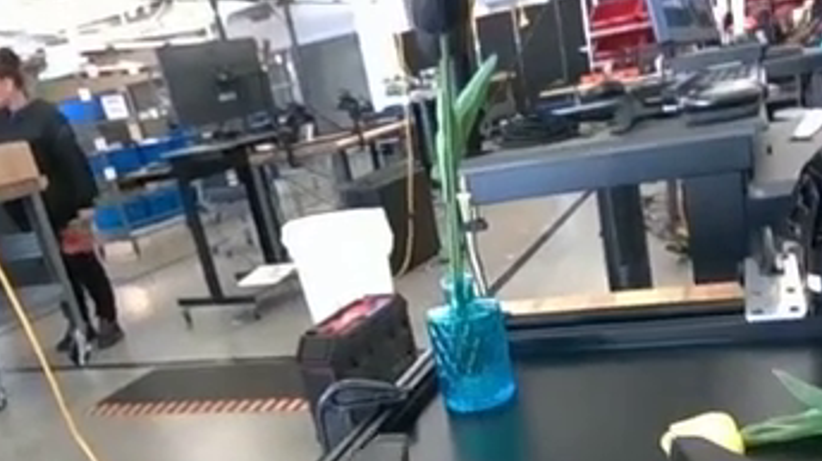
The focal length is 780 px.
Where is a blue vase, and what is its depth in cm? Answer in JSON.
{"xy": [469, 328], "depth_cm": 63.3}
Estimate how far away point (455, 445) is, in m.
0.60
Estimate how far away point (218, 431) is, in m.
2.88
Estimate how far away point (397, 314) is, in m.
2.77
